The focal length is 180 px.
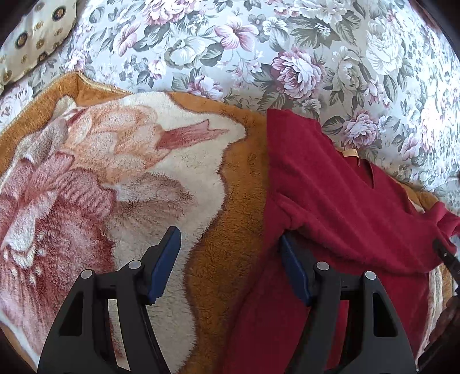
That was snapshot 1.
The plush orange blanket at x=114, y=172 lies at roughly 6 inches from the camera.
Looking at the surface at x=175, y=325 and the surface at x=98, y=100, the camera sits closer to the surface at x=175, y=325.
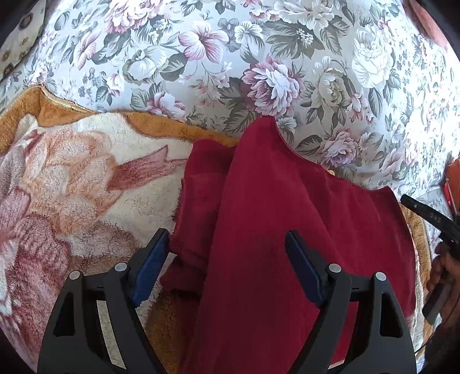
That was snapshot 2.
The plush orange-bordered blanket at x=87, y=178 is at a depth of 5 inches.
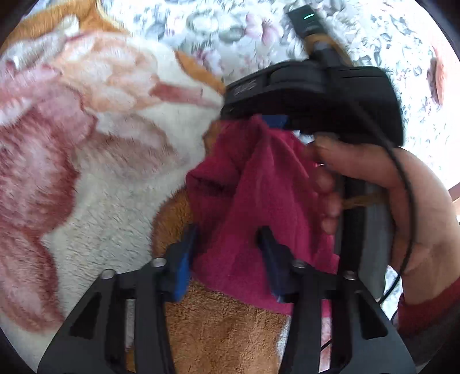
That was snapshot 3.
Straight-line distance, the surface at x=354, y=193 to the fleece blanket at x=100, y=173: 6 inches.
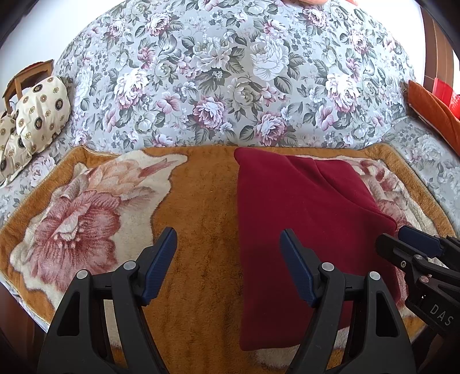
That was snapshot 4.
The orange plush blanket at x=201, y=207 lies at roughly 11 inches from the camera.
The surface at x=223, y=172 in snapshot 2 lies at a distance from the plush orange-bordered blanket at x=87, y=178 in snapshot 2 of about 6 inches.
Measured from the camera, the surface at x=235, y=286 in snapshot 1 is 5 inches away.
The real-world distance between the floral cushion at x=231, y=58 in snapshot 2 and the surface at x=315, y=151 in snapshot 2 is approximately 7 inches.
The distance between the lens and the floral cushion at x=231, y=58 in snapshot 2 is 7 inches.
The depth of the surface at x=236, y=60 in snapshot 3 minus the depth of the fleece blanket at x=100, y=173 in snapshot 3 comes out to 5 inches.
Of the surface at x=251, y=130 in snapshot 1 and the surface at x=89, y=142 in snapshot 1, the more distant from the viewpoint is the surface at x=251, y=130 in snapshot 1.
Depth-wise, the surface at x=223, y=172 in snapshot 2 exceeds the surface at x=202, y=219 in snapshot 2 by 2 inches.
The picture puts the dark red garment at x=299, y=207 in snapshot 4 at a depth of 7 inches.
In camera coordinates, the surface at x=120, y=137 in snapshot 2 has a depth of 7 inches.
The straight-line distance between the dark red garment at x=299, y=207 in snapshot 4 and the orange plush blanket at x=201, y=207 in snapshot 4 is 6 inches.
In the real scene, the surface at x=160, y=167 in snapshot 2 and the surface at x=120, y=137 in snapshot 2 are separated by 3 inches, point to point.
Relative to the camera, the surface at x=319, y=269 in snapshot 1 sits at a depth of 3 inches.
